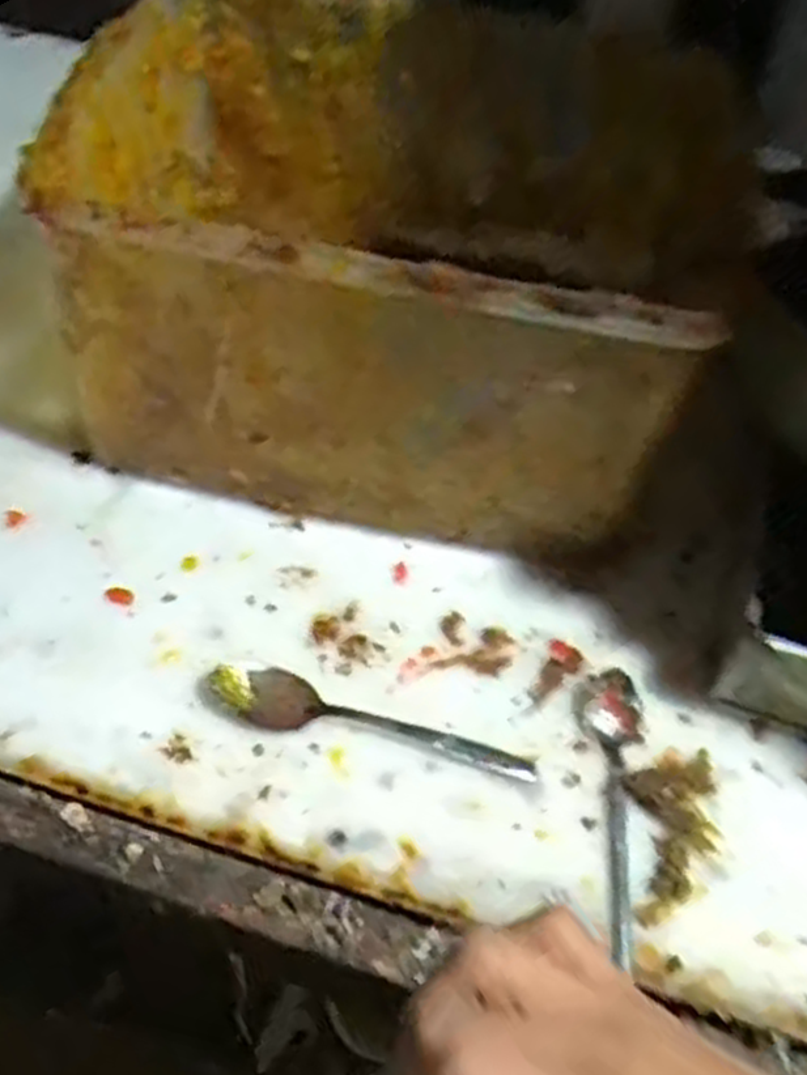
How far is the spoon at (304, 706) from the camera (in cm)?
53.8
